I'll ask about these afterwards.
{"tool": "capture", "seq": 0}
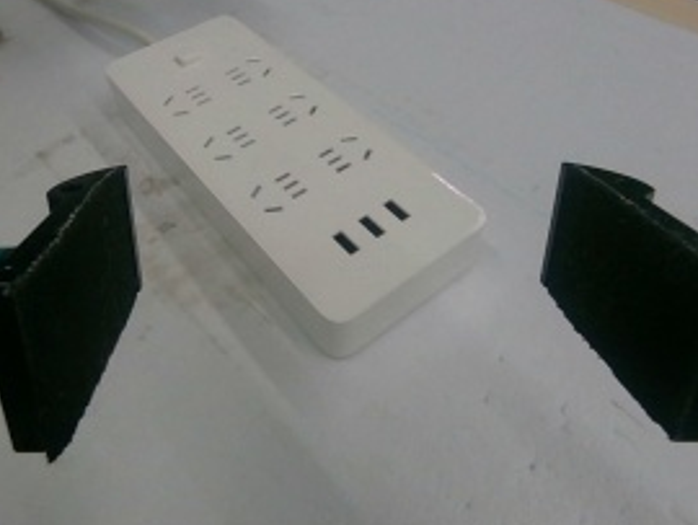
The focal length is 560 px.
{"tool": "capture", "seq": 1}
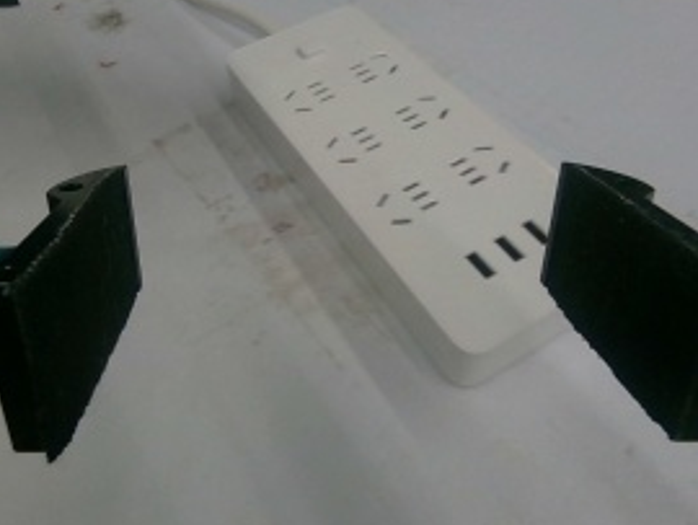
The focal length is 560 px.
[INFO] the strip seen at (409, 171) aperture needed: 8.9 cm
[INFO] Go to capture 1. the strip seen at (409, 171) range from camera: 24.6 cm
